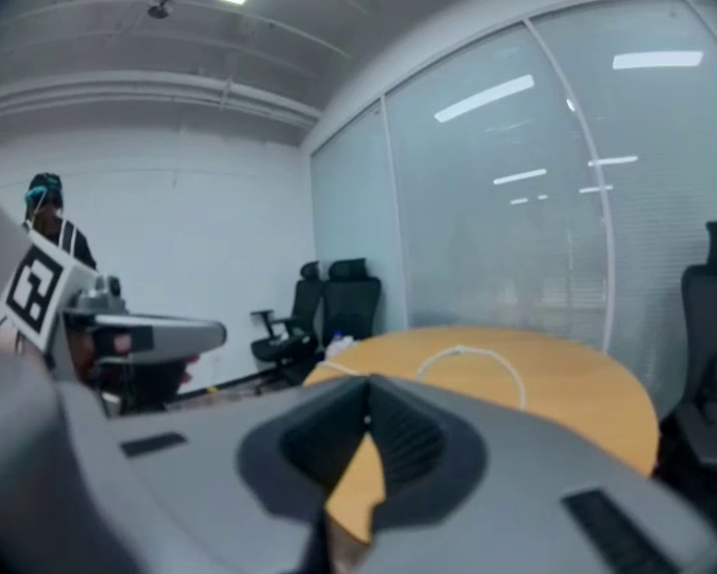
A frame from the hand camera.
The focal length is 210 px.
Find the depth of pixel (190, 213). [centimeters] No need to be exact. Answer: Pixel (190, 213) lies at roughly 154 centimeters from the camera.
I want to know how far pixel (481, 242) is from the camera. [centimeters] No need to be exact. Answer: From the viewpoint of this photo, pixel (481, 242) is 92 centimeters away.
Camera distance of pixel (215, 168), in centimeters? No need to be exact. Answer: Relative to the camera, pixel (215, 168) sits at a depth of 163 centimeters.
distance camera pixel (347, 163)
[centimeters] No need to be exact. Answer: Relative to the camera, pixel (347, 163) sits at a depth of 160 centimeters.
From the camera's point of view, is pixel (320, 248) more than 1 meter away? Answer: Yes
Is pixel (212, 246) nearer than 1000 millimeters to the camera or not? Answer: No
